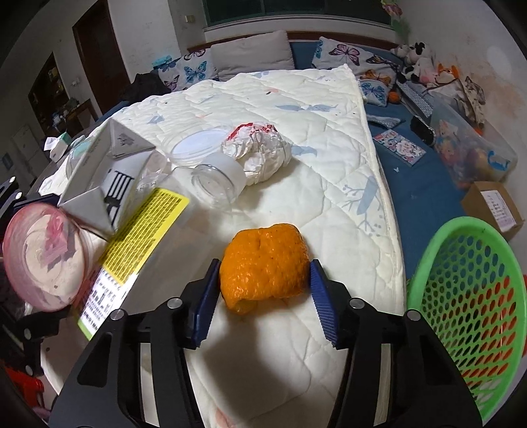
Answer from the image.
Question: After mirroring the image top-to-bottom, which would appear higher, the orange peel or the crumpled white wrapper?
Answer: the orange peel

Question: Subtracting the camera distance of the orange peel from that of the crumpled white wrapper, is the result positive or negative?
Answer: positive

